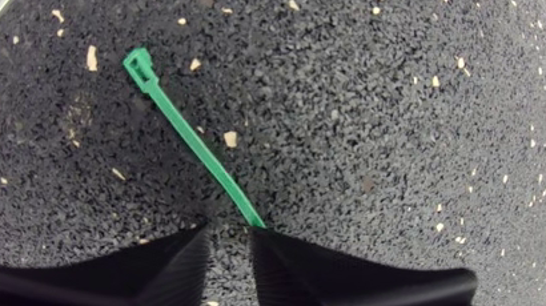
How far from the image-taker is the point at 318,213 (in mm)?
119

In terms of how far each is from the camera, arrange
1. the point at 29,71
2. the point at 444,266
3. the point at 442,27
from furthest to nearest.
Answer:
the point at 444,266 > the point at 442,27 > the point at 29,71

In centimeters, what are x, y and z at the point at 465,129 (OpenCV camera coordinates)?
(9.7, -1.1, 12.9)

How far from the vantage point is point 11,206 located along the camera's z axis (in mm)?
93

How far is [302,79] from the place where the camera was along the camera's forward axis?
0.110m

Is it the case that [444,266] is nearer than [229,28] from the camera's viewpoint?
No

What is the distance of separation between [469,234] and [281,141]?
124mm

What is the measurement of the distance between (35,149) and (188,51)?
73 mm

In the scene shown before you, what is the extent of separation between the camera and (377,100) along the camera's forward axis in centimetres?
11.7

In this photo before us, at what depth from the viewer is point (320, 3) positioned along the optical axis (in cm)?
10.7

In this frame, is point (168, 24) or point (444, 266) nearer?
point (168, 24)

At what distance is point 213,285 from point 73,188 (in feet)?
0.228

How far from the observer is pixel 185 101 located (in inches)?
4.06

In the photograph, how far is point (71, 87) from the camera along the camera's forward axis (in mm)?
93

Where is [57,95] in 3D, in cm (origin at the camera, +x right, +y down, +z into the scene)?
(-8.1, -2.2, 9.2)

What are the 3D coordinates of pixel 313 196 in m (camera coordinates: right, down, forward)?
(0.016, 0.017, 0.118)

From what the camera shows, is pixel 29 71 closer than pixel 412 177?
Yes

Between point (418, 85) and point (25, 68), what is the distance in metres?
0.165

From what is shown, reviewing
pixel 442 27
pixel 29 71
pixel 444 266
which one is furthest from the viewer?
pixel 444 266

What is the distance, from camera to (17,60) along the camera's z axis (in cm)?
8.6

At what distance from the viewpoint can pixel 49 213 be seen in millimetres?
98

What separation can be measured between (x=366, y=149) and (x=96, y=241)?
11.6 cm
